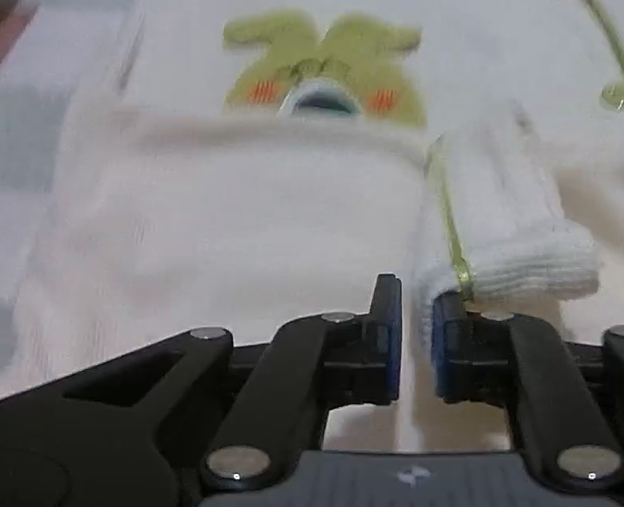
Estimate depth: the spot at pixel 26,96. Answer in inches. 11.4 inches
the spot at pixel 99,319 vs the spot at pixel 184,349, which is further away the spot at pixel 99,319
i need the depth for the spot at pixel 445,105
Answer in inches. 10.9 inches
Does the gap between the lens and the spot at pixel 324,248 exceed 20 inches? True or false? false
Please tell me the depth of the spot at pixel 299,229 as seen from the camera. Answer in inches. 9.1 inches
Compute the depth of the spot at pixel 257,21 in camera coordinates. Answer in inches. 12.1 inches
